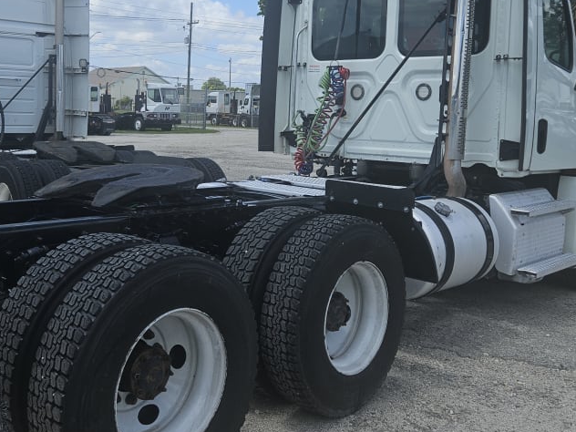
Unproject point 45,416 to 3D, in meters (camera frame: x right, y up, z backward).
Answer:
(-0.80, -0.66, -2.37)

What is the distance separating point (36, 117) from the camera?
31.4 ft

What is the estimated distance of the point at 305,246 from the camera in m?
3.47

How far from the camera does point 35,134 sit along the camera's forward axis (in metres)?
9.52

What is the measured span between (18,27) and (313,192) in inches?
237

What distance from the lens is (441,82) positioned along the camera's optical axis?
210 inches

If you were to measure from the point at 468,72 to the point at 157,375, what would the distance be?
347 centimetres

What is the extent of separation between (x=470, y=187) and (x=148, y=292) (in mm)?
3903

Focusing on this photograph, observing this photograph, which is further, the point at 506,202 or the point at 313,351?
the point at 506,202

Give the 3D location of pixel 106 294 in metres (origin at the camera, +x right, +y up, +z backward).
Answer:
(-0.63, -0.27, -2.46)

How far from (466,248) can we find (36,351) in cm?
316

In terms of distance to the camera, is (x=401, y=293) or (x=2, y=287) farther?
(x=401, y=293)

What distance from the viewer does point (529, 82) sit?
534 cm

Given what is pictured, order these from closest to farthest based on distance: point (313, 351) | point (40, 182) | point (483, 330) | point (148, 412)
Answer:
1. point (148, 412)
2. point (313, 351)
3. point (483, 330)
4. point (40, 182)

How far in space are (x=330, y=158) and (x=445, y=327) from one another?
5.61ft

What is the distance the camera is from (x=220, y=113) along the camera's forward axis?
5503 centimetres

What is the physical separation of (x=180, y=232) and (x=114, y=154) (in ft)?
10.6

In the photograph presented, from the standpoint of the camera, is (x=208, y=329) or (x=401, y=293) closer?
(x=208, y=329)

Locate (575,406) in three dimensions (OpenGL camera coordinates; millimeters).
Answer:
(1516, -994, -4049)

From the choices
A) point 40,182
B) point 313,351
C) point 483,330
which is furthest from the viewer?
point 40,182

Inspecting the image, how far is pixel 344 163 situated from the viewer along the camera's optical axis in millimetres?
6304

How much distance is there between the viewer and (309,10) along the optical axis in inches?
241

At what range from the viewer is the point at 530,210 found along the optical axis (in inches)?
213
